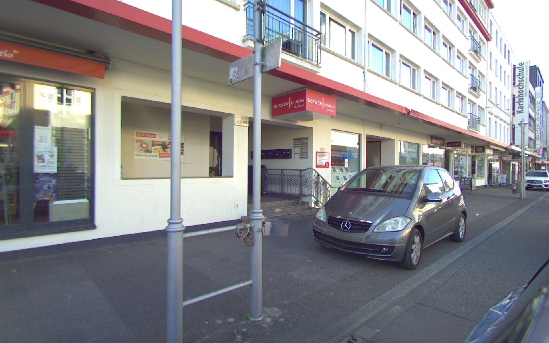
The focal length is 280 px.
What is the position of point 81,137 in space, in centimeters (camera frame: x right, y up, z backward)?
(-337, 53, -504)

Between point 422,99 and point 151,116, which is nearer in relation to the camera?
point 151,116

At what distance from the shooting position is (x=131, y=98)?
5.65m

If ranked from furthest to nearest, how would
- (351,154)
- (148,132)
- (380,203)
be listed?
(351,154), (148,132), (380,203)

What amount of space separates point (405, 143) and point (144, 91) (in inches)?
562

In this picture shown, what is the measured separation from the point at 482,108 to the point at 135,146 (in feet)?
93.1

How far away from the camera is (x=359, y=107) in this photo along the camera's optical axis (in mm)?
9309

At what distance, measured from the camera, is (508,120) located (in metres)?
31.9

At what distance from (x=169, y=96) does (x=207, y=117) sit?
2868mm

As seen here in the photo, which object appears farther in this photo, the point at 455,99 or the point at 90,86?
the point at 455,99

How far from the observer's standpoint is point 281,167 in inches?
384

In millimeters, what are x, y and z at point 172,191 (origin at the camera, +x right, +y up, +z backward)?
(-2071, -476, -5958)

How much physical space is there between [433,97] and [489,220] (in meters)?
9.99

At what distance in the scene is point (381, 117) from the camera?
1120 centimetres

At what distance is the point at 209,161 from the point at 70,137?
14.0 feet

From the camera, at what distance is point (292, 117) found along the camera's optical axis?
828 centimetres

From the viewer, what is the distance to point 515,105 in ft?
112

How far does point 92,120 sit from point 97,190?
3.90ft

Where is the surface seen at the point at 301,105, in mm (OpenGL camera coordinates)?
(747, 1460, -6843)

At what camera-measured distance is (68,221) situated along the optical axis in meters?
4.79

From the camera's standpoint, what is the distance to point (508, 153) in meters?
26.5

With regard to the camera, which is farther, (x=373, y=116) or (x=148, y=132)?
(x=373, y=116)

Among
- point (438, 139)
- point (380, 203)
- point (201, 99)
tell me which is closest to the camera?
point (380, 203)
